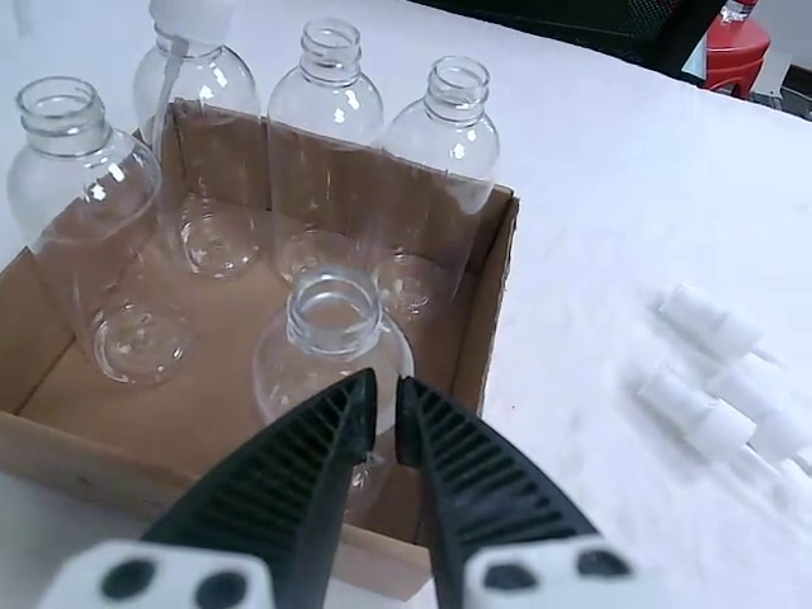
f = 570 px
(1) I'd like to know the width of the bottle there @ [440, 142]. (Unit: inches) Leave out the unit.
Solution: 1.7
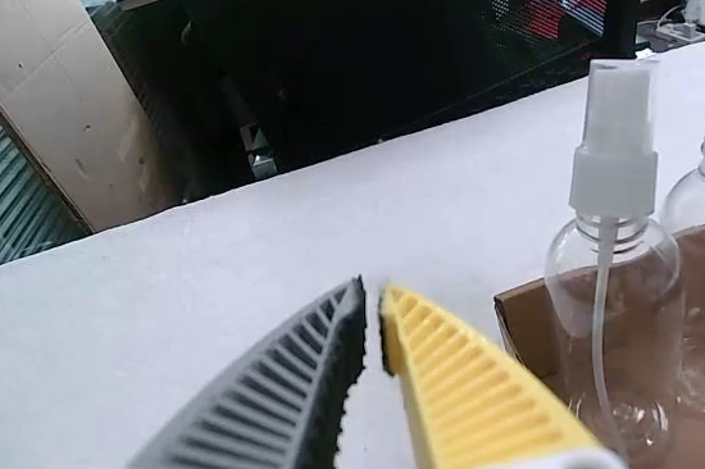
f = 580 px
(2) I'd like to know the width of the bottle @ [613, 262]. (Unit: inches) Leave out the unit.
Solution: 1.6
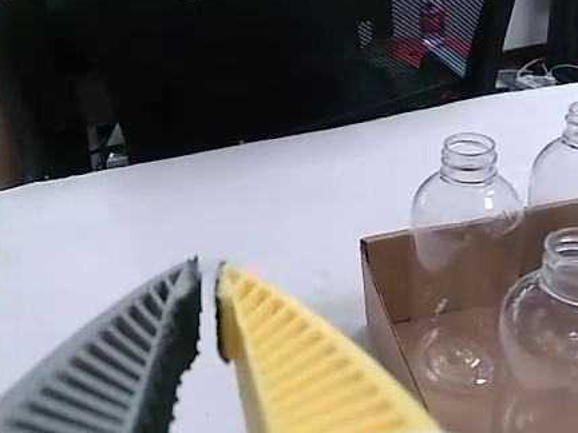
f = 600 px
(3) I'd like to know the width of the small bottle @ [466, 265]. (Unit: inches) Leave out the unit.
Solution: 1.7
